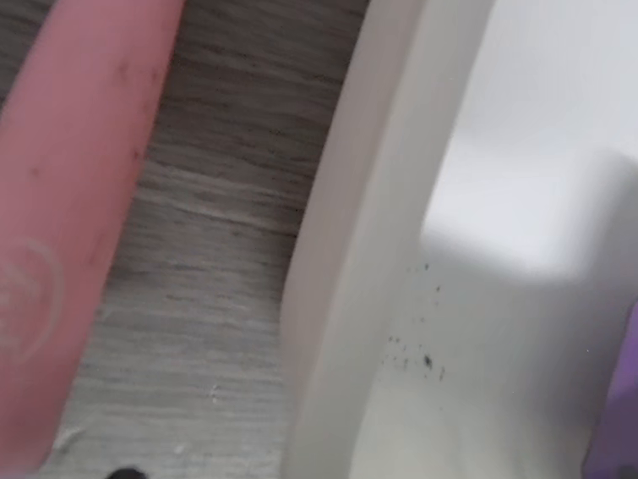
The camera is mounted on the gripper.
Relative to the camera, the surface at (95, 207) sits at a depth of 96 mm.
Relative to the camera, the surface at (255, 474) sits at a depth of 149 mm.
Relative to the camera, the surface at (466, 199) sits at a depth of 138 mm.
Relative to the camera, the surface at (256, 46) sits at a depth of 124 mm.
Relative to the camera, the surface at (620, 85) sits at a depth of 144 mm.
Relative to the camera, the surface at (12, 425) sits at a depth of 93 mm.
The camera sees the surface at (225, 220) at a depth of 132 mm.
